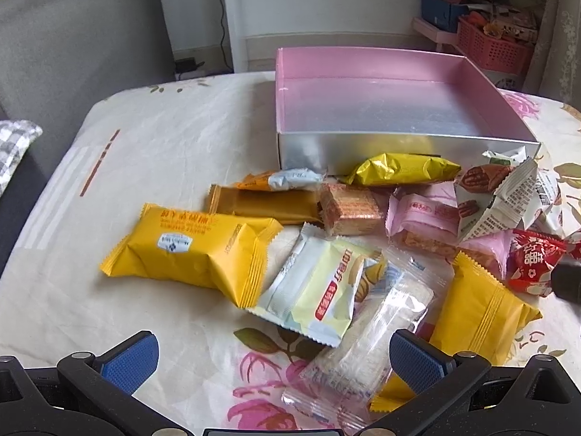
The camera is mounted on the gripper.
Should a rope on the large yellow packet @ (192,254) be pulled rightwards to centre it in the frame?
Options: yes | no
yes
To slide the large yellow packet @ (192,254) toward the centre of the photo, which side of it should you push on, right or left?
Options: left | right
left
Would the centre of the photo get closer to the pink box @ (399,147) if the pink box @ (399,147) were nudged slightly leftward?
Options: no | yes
yes
